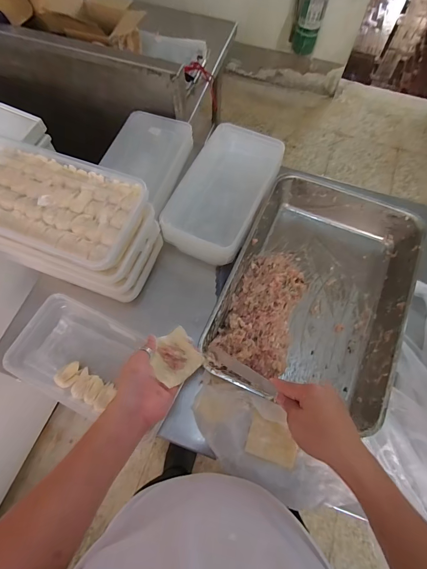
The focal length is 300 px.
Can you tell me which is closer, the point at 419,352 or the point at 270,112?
the point at 419,352

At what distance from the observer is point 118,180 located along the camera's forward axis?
20.95 inches

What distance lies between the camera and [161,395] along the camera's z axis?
1.496ft

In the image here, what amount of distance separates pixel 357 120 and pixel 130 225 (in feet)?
7.913

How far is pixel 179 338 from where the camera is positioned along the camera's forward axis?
1.685ft

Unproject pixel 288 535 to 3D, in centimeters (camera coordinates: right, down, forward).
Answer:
(8.3, 28.0, 32.9)

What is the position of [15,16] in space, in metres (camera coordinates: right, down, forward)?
(-0.611, -0.826, 0.964)

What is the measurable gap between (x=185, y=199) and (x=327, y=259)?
0.361 m

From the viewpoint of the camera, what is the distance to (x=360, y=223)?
2.377 feet

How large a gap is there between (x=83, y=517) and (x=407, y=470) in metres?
0.552

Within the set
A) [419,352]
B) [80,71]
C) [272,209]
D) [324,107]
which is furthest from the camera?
[324,107]

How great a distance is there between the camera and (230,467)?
534 mm

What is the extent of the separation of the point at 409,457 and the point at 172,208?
678 mm

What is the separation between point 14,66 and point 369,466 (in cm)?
137.0

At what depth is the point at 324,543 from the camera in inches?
49.21

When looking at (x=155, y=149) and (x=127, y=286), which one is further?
(x=155, y=149)

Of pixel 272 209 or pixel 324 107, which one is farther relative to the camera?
pixel 324 107

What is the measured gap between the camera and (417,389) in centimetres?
55.2

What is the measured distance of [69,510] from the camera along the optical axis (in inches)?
13.46

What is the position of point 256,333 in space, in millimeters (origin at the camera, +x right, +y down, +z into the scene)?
(85, 97, 596)

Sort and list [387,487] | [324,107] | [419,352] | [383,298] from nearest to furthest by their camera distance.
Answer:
[387,487]
[419,352]
[383,298]
[324,107]

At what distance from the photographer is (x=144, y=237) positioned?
0.572 metres

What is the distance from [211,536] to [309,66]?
285.5 cm
